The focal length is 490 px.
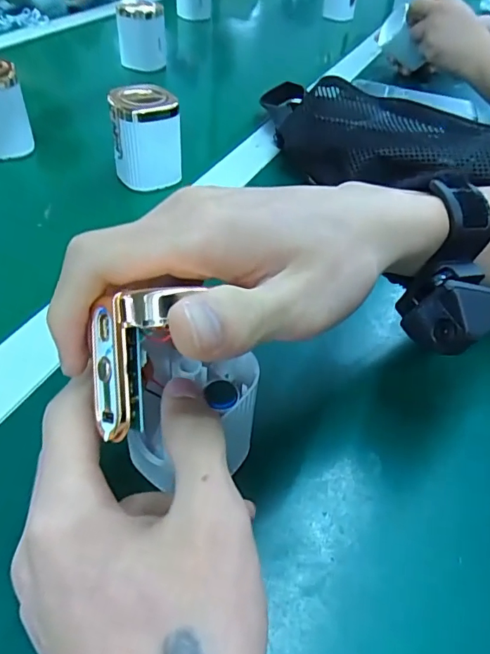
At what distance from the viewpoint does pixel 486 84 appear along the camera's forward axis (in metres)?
0.622

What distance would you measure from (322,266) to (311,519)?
0.127 metres

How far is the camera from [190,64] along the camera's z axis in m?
0.859

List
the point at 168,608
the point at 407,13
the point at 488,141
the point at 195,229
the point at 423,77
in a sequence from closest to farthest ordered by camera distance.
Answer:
1. the point at 168,608
2. the point at 195,229
3. the point at 488,141
4. the point at 407,13
5. the point at 423,77

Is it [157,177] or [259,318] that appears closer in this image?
[259,318]

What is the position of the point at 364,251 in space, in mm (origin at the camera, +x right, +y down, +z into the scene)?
(47, -30, 191)

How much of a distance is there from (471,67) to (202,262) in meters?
0.609

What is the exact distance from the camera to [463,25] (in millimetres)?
600

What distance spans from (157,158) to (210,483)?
341 millimetres

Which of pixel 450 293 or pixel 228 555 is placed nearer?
pixel 228 555

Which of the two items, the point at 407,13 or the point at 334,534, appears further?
the point at 407,13

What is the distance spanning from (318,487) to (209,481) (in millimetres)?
102

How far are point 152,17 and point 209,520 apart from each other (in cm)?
66.7

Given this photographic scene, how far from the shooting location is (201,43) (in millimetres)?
884

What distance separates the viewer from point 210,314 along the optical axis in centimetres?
14.1

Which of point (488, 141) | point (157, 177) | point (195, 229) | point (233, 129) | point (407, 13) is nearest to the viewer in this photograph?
point (195, 229)

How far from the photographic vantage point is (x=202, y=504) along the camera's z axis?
0.157 metres

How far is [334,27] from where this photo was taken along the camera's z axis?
919 millimetres

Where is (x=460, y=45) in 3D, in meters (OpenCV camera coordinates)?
(0.262, -0.343, 0.580)

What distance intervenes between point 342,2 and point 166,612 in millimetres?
1035

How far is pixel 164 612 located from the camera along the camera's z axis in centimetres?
14.0

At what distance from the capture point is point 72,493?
0.511 ft

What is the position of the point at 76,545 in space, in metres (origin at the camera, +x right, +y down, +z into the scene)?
(-0.050, 0.065, 0.147)
